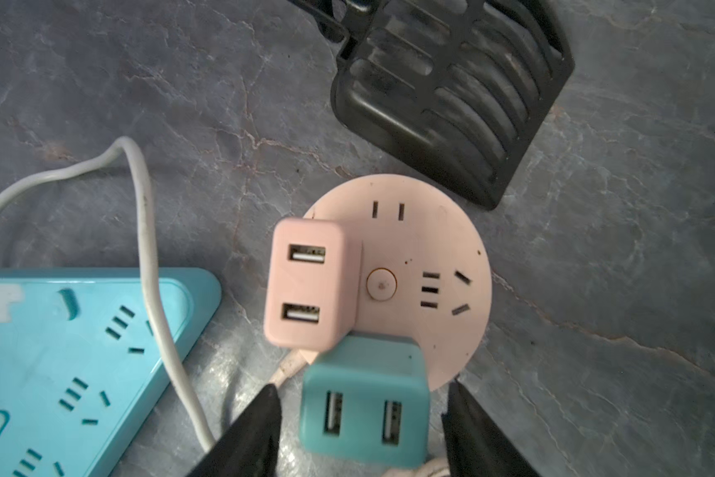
The approach depth from the fingertips to the round pink socket at (430, 242) is about 59 mm.
In camera coordinates, the pink twin plug at (309, 286) has a depth of 95 mm.
Depth aside, aligning with the pink twin plug at (309, 286) needs a move of 17 mm left and 34 mm up.
Going by the hand-eye camera, the hand must shift toward the round pink socket at (430, 242) up.
Centering the tool tip on the round pink socket at (430, 242) calls for a sideways translation of 34 mm right.
